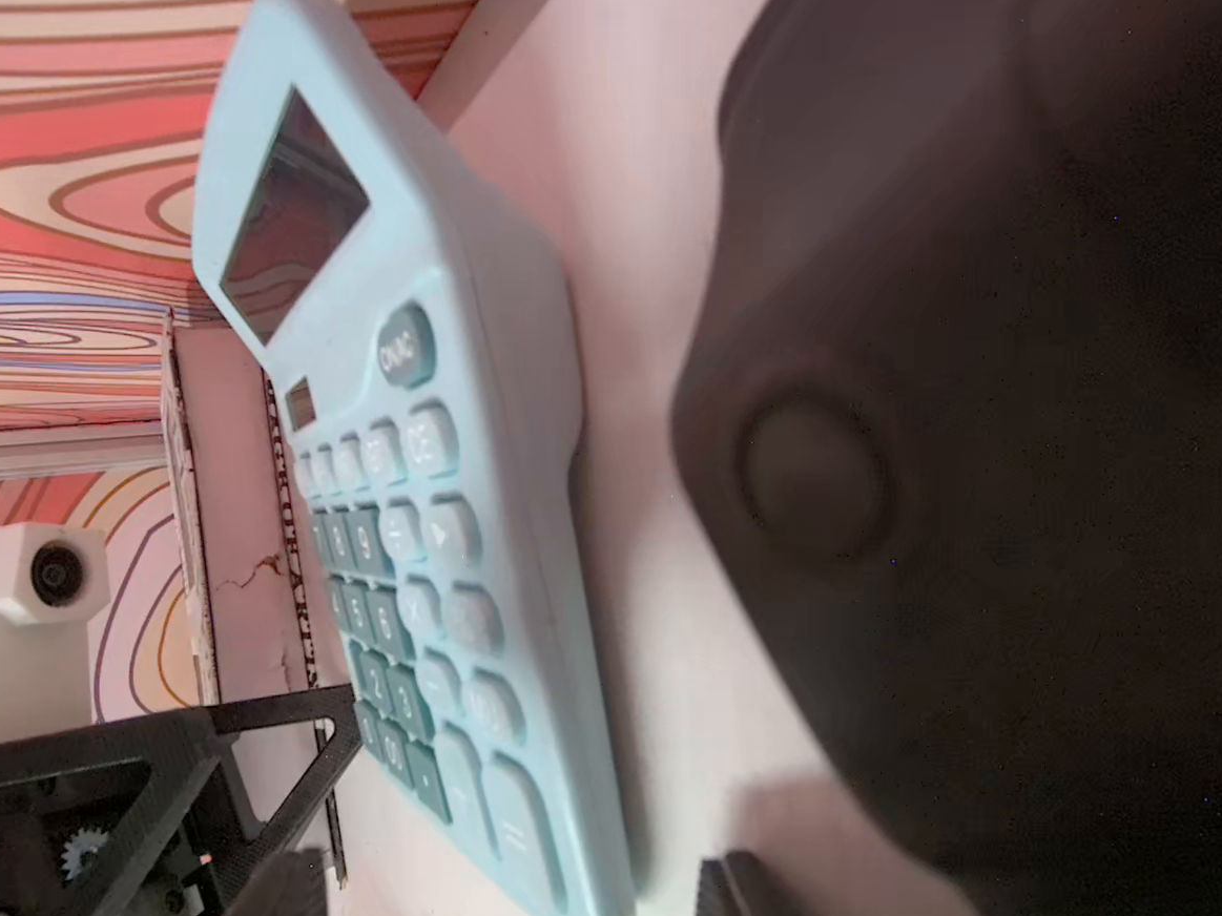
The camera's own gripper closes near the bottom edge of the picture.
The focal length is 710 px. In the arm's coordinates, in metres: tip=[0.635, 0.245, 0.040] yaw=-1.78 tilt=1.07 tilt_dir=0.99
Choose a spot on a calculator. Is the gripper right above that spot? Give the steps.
Calculator: at (389, 286)
Going straight down, the gripper lands at: (687, 831)
Error right in the image ≈ -0.032 m
Error up in the image ≈ 0.077 m
Image right, in the arm's axes = (cos(yaw), sin(yaw)) = (cos(-1.78), sin(-1.78)) = (-0.208, -0.978)
Image up, in the arm's axes = (-sin(yaw), cos(yaw)) = (0.978, -0.208)
Move = error right × image right + error up × image up = -0.032 × (-0.208, -0.978) + 0.077 × (0.978, -0.208) = (0.082, 0.015) m
New position = tip + move = (0.635, 0.245) + (0.082, 0.015) = (0.717, 0.260) m
Distance to move = √(0.082² + 0.015²) = 0.083 m
Lined up (within 0.02 m)? 0.083 ≥ 0.02, so no
